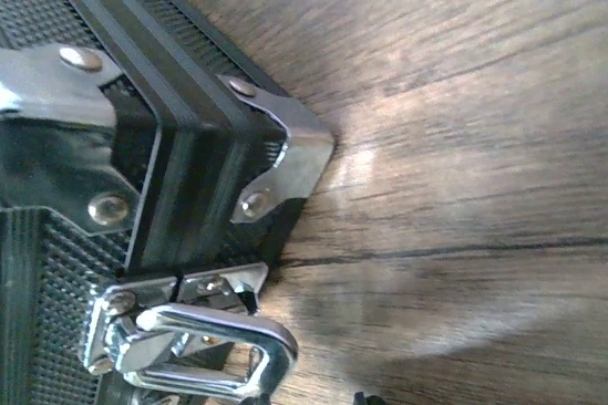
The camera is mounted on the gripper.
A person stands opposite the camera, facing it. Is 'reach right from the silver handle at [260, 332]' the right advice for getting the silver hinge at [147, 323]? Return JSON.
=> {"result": "yes"}
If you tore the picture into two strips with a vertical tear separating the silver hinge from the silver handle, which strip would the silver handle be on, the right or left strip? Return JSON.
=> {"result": "right"}
